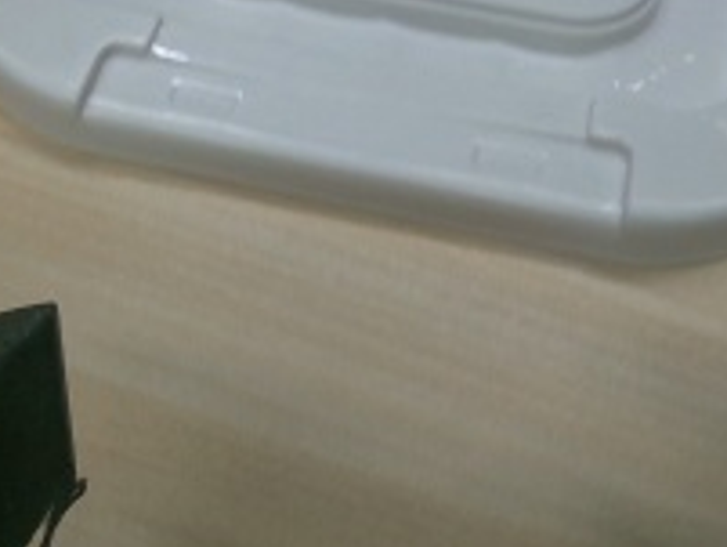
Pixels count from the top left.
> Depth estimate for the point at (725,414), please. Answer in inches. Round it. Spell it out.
Five inches.
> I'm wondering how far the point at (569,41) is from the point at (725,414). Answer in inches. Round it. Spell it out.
Three inches.
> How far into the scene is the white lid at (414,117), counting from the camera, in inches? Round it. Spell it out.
Five inches.
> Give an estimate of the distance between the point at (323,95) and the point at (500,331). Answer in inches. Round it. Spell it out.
Two inches.
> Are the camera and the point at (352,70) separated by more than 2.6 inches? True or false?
True.
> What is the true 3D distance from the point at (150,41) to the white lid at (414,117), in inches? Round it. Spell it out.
Two inches.
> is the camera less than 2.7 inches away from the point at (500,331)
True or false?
False.
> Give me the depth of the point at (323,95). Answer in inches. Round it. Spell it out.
Five inches.
